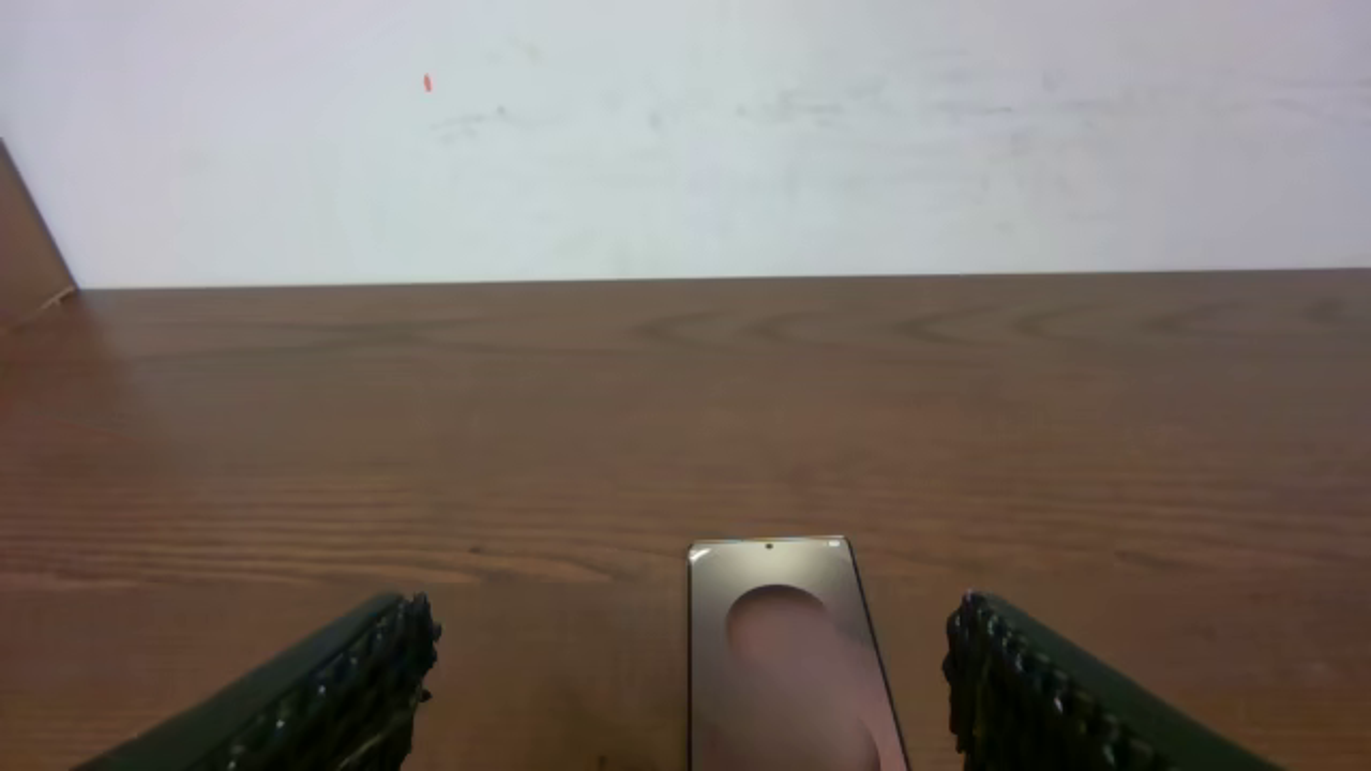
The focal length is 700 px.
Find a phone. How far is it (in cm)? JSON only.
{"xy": [793, 709], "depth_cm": 27.0}
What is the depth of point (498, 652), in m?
0.295
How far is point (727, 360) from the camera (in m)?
0.503
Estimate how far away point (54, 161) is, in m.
0.577
